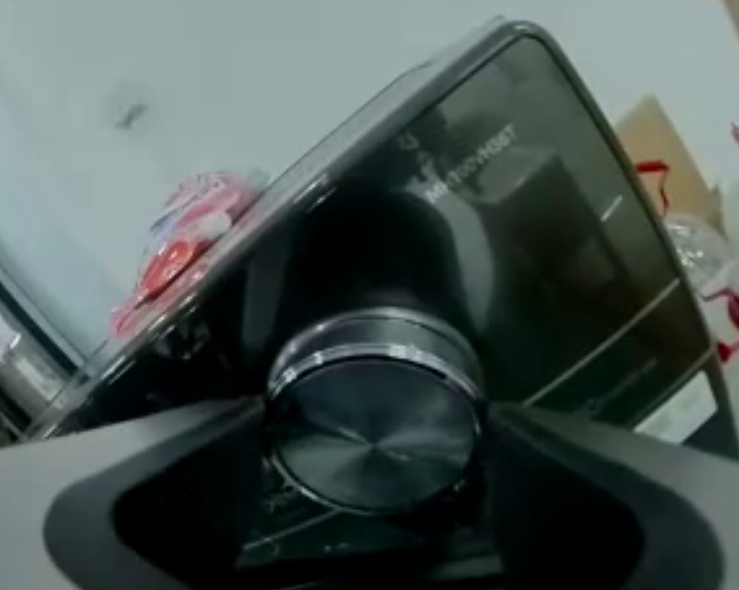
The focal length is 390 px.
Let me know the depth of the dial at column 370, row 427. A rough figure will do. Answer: About 10 cm
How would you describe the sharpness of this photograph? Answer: The photograph is somewhat soft and blurry, with little fine detail.
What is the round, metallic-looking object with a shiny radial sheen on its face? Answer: It is a control knob on the front of an appliance.
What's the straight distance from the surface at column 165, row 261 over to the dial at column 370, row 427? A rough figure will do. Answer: About 31 cm
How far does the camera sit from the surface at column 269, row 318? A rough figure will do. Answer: About 11 cm
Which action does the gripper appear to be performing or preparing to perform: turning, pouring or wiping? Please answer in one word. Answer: Turning
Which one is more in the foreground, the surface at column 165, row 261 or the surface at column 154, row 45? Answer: The surface at column 165, row 261
